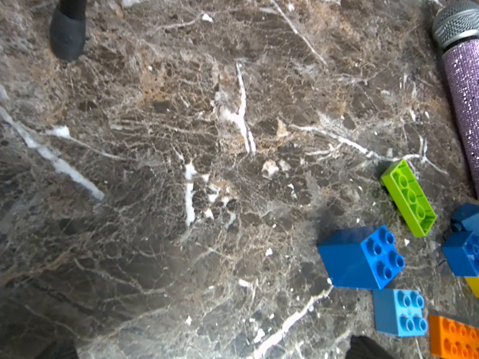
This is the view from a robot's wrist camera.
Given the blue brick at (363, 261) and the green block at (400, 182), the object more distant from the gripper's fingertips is the green block.
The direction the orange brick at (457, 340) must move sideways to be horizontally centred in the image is left.
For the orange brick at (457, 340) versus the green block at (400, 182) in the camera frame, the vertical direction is down.
